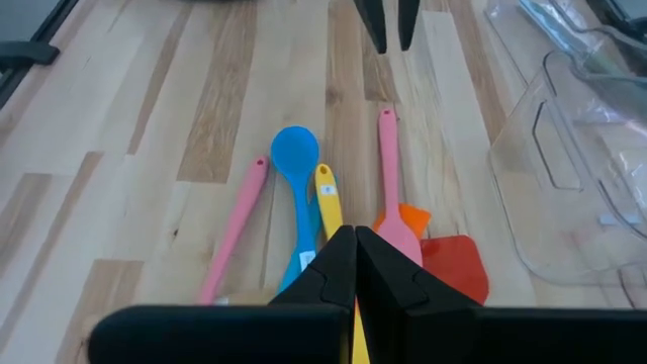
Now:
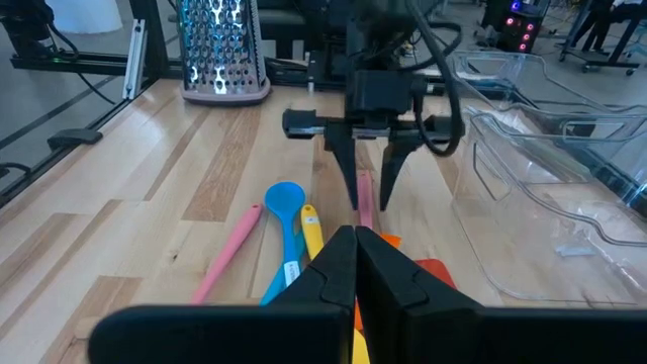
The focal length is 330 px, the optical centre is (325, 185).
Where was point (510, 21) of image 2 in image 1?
out of view
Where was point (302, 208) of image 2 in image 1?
[317, 169]
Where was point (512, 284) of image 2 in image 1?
[544, 263]
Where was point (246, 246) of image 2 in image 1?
[253, 216]
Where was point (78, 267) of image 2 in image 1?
[69, 248]
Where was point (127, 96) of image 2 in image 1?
out of view
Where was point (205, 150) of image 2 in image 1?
[192, 72]
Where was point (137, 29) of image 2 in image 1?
out of view
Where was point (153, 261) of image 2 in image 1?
[151, 238]
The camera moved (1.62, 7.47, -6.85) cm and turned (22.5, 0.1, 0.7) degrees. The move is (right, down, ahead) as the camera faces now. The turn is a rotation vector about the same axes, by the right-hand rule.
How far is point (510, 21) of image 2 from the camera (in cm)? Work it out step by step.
Match in image 1: out of view, so can't triangulate
Estimated depth ~ 387.6 cm
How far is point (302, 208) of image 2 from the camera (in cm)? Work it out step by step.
Match in image 1: (317, 169)
Lens distortion: small
Without the rotation = (317, 169) rotated by (-22.5, -0.1, -0.7) degrees = (317, 303)
Disparity in y = 303 - 208 = 95 px
Pixels from centre = 303 - 185 = 118 px
Depth = (focal length * move down - pixels from centre * move ahead) / disparity = (330 * 7.47 - 118 * (-6.85)) / 95 = (2465.1 - (-808.3)) / 95 = 3273.4 / 95 = 34.5 cm
